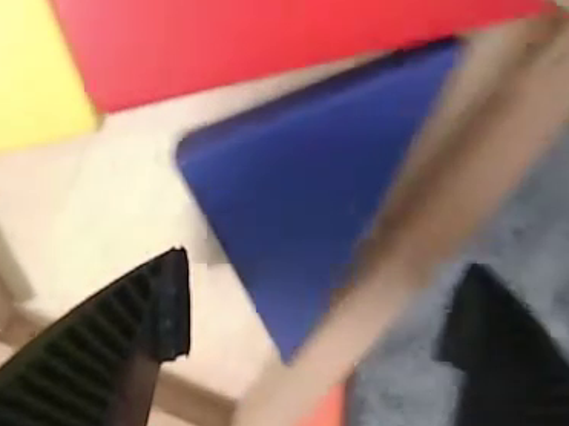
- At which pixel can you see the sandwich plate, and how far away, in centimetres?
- I don't see any sandwich plate in this image.
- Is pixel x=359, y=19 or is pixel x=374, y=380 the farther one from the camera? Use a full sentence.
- Between pixel x=359, y=19 and pixel x=374, y=380, the one lying at greater depth is pixel x=374, y=380.
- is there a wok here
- No
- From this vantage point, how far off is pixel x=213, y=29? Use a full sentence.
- Pixel x=213, y=29 has a depth from the camera of 10.3 cm.
